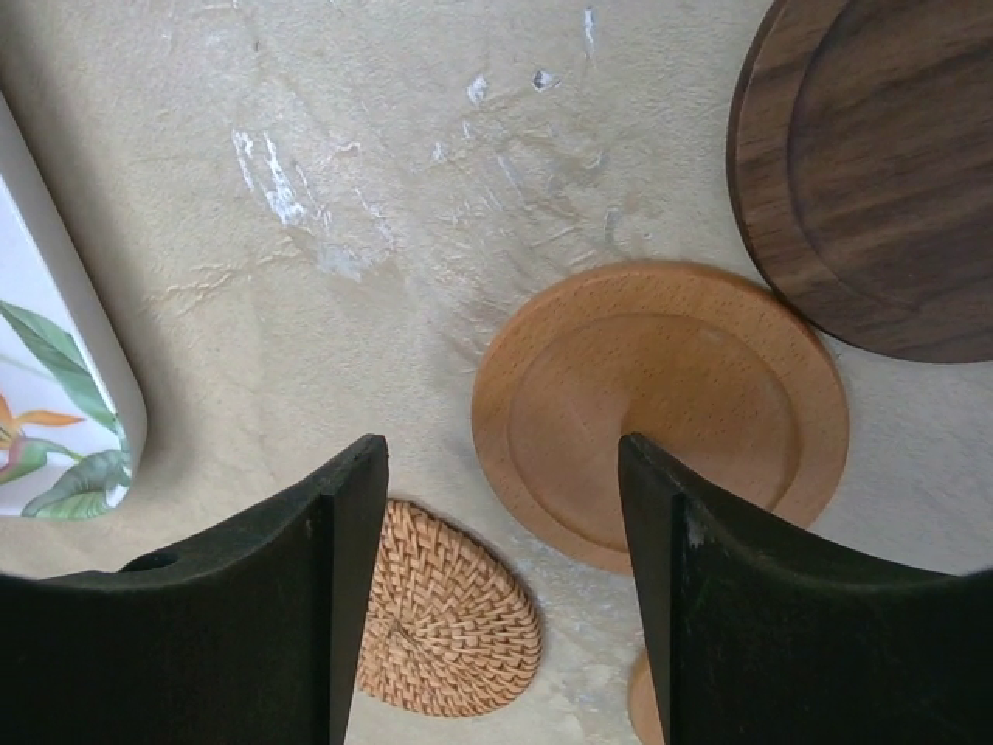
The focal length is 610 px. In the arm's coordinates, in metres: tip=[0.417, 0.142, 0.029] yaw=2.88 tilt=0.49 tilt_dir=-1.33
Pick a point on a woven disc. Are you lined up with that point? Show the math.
Woven disc: at (453, 627)
Spot straight below the gripper: (512, 425)
Offset right in the image ≈ -0.021 m
Offset up in the image ≈ -0.083 m
Image right, in the arm's axes = (cos(yaw), sin(yaw)) = (cos(2.88), sin(2.88)) = (-0.966, 0.259)
Image up, in the arm's axes = (-sin(yaw), cos(yaw)) = (-0.259, -0.966)
Move = offset right * image right + offset up * image up = -0.021 * (-0.966, 0.259) + (-0.083) * (-0.259, -0.966) = (0.042, 0.075) m
New position = tip + move = (0.417, 0.142) + (0.042, 0.075) = (0.459, 0.217) m
Distance to move = sqrt(0.042^2 + 0.075^2) = 0.086 m
Lined up (within 0.02 m)? 0.086 >= 0.02, so no
